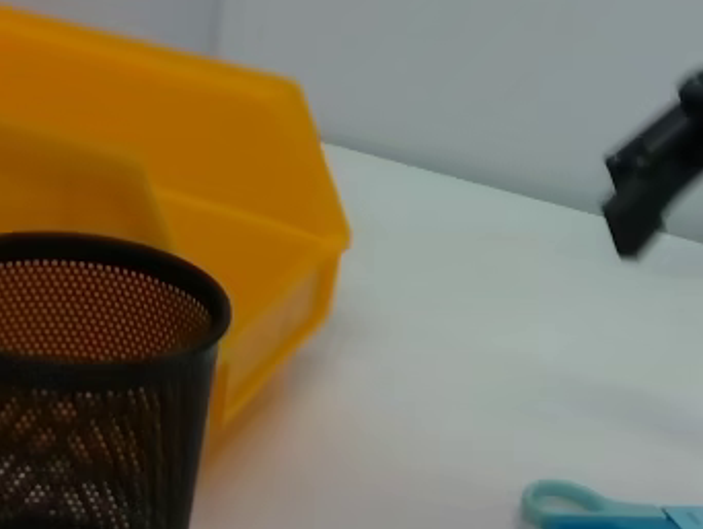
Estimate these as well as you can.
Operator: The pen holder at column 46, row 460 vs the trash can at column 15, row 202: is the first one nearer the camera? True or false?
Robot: true
